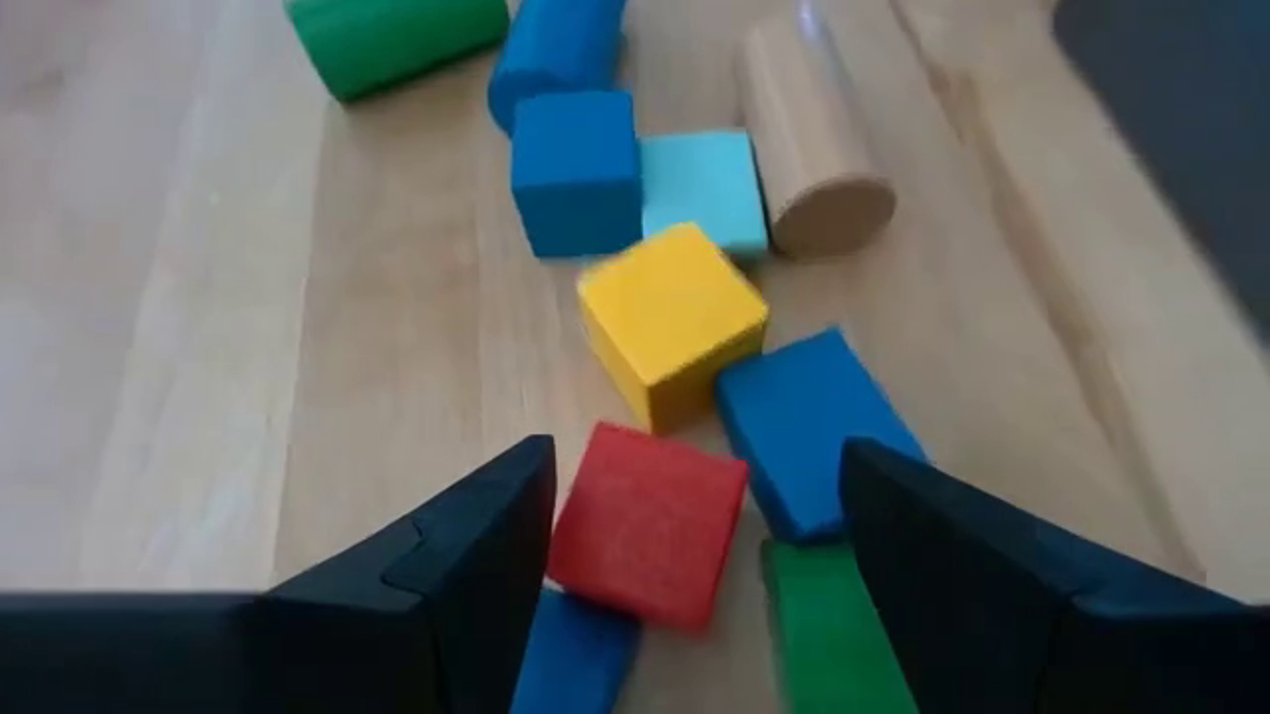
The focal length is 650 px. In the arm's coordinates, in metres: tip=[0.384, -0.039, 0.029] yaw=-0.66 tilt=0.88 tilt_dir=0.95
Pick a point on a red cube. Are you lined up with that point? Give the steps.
Red cube: pixel (645, 526)
Spot straight below the gripper: (699, 485)
Error right in the picture ≈ -0.009 m
Error up in the picture ≈ -0.007 m
Picture right, in the arm's axes = (cos(yaw), sin(yaw)) = (cos(-0.66), sin(-0.66)) = (0.790, -0.613)
Picture up, in the arm's axes = (-sin(yaw), cos(yaw)) = (0.613, 0.790)
Move = error right × picture right + error up × picture up = -0.009 × (0.790, -0.613) + (-0.007) × (0.613, 0.790) = (-0.011, 0.000) m
Goal = tip + move = (0.384, -0.039) + (-0.011, 0.000) = (0.373, -0.039) m
Distance to move = √((-0.011)² + 0.000²) = 0.011 m
Lined up (within 0.02 m)? 0.011 < 0.02, so yes
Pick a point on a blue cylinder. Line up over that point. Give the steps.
Blue cylinder: pixel (558, 58)
Spot straight below the gripper: (699, 485)
Error right in the picture ≈ -0.032 m
Error up in the picture ≈ 0.116 m
Picture right, in the arm's axes = (cos(yaw), sin(yaw)) = (cos(-0.66), sin(-0.66)) = (0.790, -0.613)
Picture up, in the arm's axes = (-sin(yaw), cos(yaw)) = (0.613, 0.790)
Move = error right × picture right + error up × picture up = -0.032 × (0.790, -0.613) + 0.116 × (0.613, 0.790) = (0.046, 0.111) m
Goal = tip + move = (0.384, -0.039) + (0.046, 0.111) = (0.430, 0.072) m
Distance to move = √(0.046² + 0.111²) = 0.120 m
Lined up before moving (within 0.02 m)? 0.120 ≥ 0.02, so no
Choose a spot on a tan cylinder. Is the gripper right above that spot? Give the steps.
Tan cylinder: pixel (826, 187)
Spot straight below the gripper: (699, 485)
Error right in the picture ≈ 0.032 m
Error up in the picture ≈ 0.068 m
Picture right, in the arm's axes = (cos(yaw), sin(yaw)) = (cos(-0.66), sin(-0.66)) = (0.790, -0.613)
Picture up, in the arm's axes = (-sin(yaw), cos(yaw)) = (0.613, 0.790)
Move = error right × picture right + error up × picture up = 0.032 × (0.790, -0.613) + 0.068 × (0.613, 0.790) = (0.067, 0.034) m
Goal = tip + move = (0.384, -0.039) + (0.067, 0.034) = (0.451, -0.005) m
Distance to move = √(0.067² + 0.034²) = 0.075 m
Lined up (within 0.02 m)? 0.075 ≥ 0.02, so no
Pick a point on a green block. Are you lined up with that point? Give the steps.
Green block: pixel (836, 657)
Spot straight below the gripper: (699, 485)
Error right in the picture ≈ 0.022 m
Error up in the picture ≈ -0.027 m
Picture right, in the arm's axes = (cos(yaw), sin(yaw)) = (cos(-0.66), sin(-0.66)) = (0.790, -0.613)
Picture up, in the arm's axes = (-sin(yaw), cos(yaw)) = (0.613, 0.790)
Move = error right × picture right + error up × picture up = 0.022 × (0.790, -0.613) + (-0.027) × (0.613, 0.790) = (0.001, -0.035) m
Goal = tip + move = (0.384, -0.039) + (0.001, -0.035) = (0.385, -0.074) m
Distance to move = √(0.001² + (-0.035)²) = 0.035 m
Lined up (within 0.02 m)? 0.035 ≥ 0.02, so no
